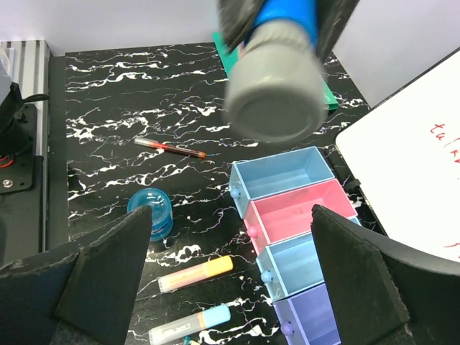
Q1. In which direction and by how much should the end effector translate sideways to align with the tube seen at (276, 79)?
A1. right 14 mm

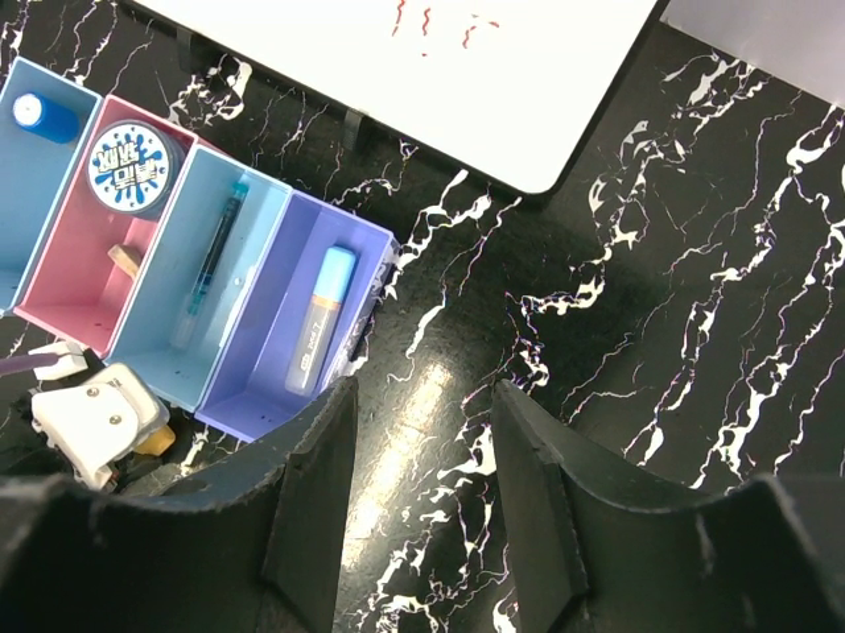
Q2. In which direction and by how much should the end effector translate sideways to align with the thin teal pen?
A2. left 170 mm

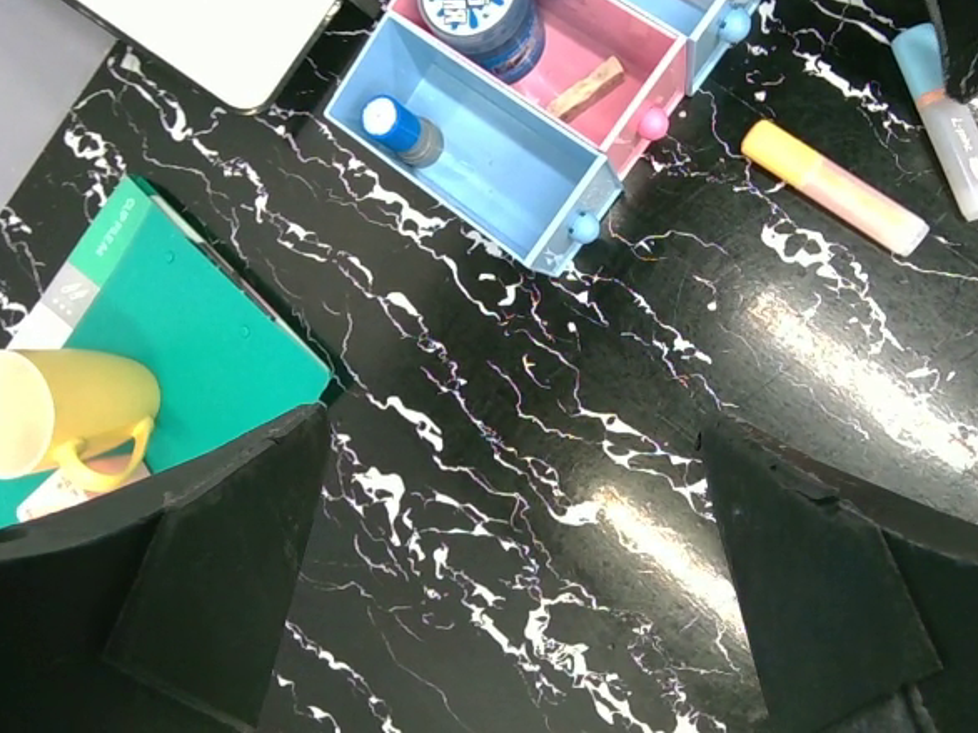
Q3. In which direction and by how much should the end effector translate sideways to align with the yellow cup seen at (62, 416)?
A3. left 287 mm

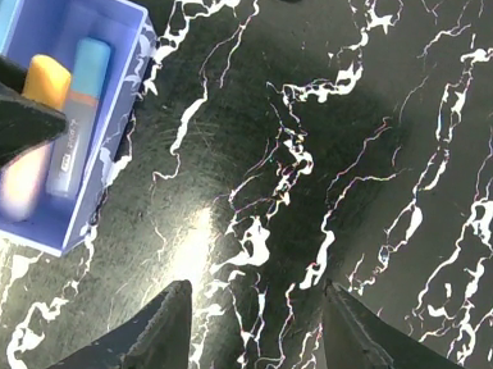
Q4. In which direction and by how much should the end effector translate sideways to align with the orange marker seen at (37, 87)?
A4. left 123 mm

